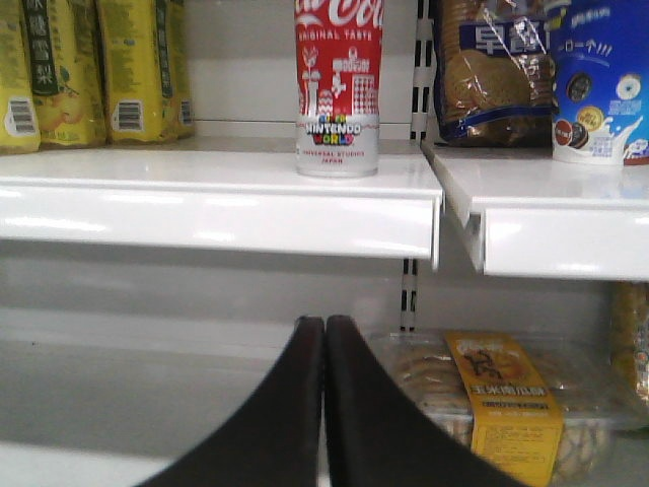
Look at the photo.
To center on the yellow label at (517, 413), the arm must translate right.
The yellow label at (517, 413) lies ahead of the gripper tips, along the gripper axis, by 9.0 inches.
